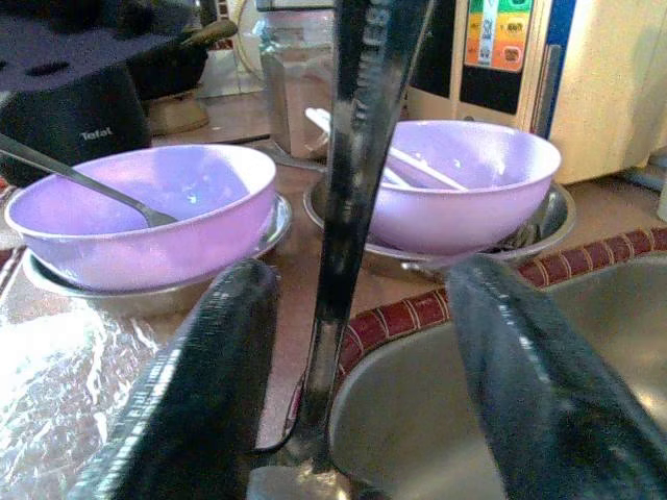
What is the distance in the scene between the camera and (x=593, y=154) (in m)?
0.31

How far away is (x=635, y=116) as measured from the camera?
31.0 cm

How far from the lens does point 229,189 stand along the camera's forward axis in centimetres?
29.5

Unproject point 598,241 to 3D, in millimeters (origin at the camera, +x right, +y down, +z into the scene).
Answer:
(184, -3, 285)

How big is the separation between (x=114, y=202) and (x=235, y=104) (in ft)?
1.71

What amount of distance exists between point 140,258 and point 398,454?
200 millimetres

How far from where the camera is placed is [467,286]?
88mm

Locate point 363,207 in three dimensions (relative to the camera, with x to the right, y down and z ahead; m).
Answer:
(0.005, -0.006, 0.070)

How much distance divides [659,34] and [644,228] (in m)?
0.13

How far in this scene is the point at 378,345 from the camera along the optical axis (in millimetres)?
224

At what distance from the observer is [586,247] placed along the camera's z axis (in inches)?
10.97

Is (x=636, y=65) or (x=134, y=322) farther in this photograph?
(x=636, y=65)

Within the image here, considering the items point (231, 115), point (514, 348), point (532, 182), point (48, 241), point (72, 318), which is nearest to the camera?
point (514, 348)

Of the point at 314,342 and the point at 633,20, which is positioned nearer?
the point at 314,342

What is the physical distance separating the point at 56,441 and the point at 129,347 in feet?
0.18

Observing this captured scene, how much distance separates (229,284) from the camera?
3.34 inches

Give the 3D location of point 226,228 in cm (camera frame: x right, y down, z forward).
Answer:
(-5.1, -0.8, 20.4)

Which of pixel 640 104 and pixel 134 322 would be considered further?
pixel 640 104

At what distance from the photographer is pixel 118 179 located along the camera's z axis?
0.929ft

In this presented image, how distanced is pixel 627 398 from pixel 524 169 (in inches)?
9.70

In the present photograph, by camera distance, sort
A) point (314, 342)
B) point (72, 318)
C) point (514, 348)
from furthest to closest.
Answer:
point (72, 318) → point (314, 342) → point (514, 348)

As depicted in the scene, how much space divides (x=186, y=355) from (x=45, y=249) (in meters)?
0.17

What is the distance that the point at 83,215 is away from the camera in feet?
0.85
